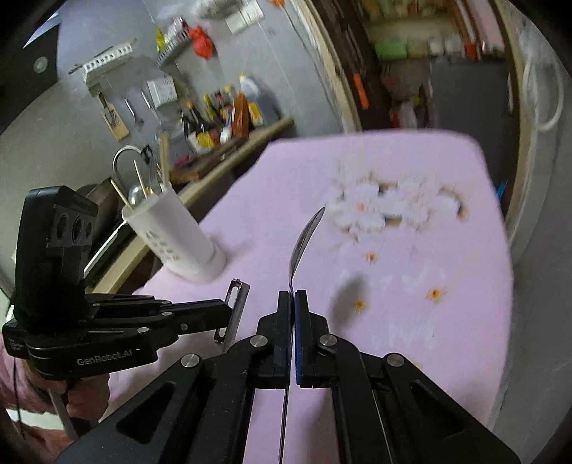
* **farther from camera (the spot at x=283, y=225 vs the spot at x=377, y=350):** spot at x=283, y=225
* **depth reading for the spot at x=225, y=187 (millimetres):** 662
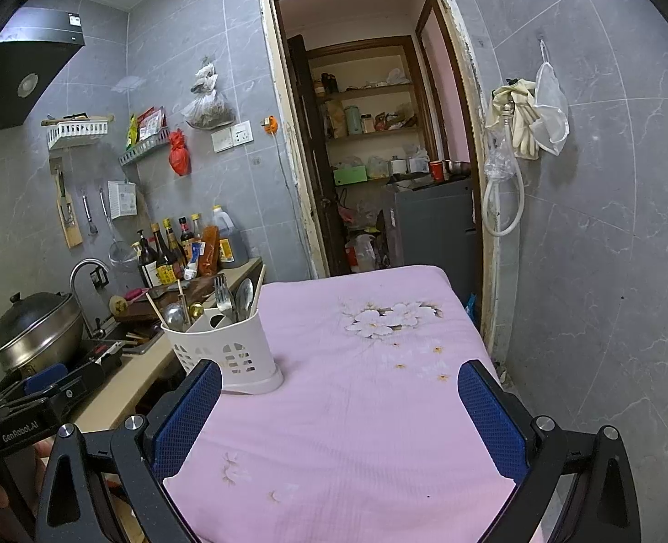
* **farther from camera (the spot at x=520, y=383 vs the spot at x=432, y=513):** spot at x=520, y=383
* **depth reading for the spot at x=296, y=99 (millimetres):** 955
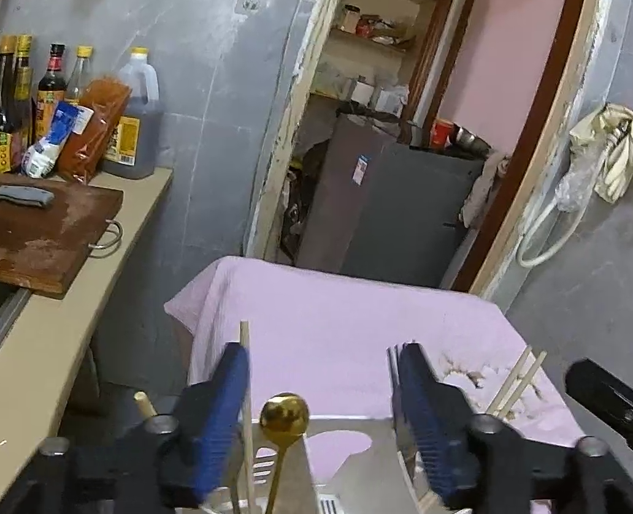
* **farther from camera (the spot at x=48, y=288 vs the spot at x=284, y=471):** spot at x=48, y=288
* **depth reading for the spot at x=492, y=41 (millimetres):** 1397
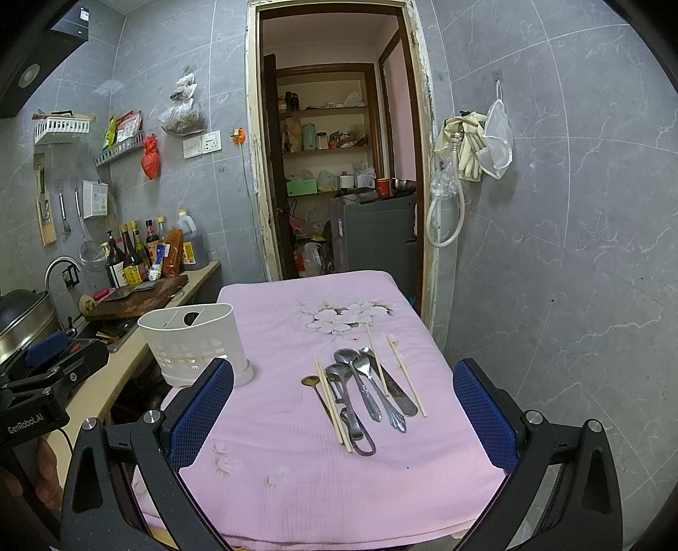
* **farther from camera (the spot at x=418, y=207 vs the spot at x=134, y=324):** spot at x=418, y=207
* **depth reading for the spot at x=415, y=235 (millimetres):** 1472
